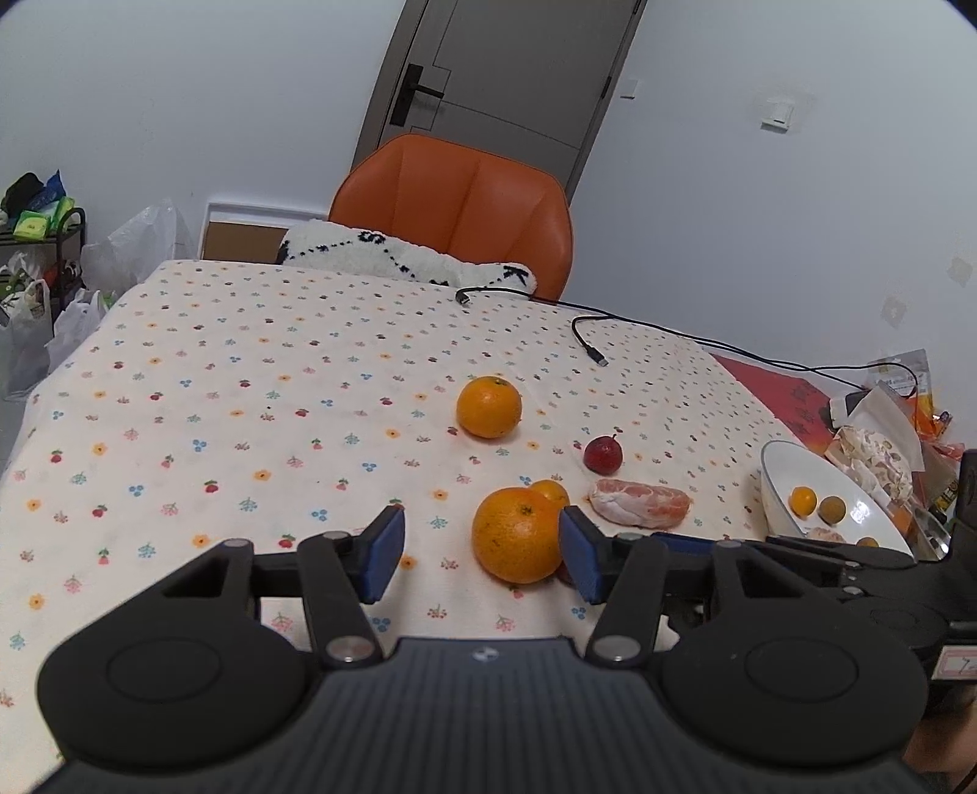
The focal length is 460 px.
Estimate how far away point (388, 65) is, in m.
1.191
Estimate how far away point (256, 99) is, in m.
1.108
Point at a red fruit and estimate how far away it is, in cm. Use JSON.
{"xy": [602, 456], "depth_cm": 28.1}
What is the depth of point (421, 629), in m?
0.160
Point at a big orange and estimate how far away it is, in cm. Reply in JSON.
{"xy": [513, 528], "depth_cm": 18.1}
